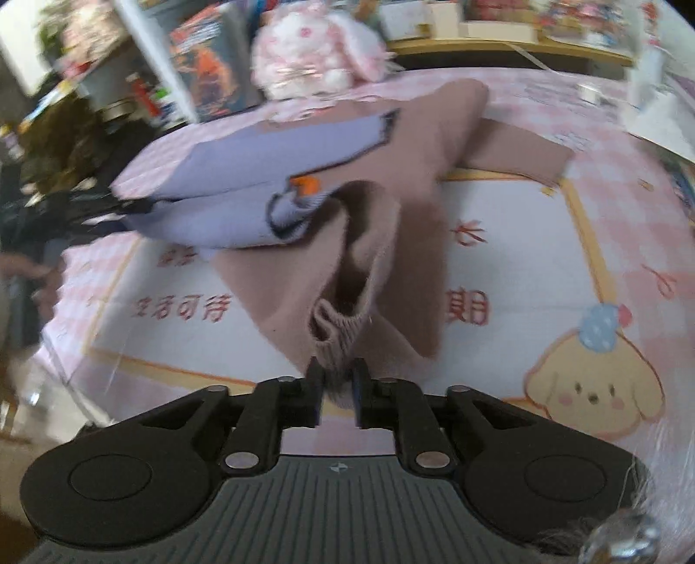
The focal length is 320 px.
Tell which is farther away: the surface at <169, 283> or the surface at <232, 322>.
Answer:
surface at <169, 283>
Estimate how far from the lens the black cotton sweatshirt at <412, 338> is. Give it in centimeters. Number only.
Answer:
Not found
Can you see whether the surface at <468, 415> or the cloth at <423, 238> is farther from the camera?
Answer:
cloth at <423, 238>
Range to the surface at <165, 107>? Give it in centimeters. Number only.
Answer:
65.6
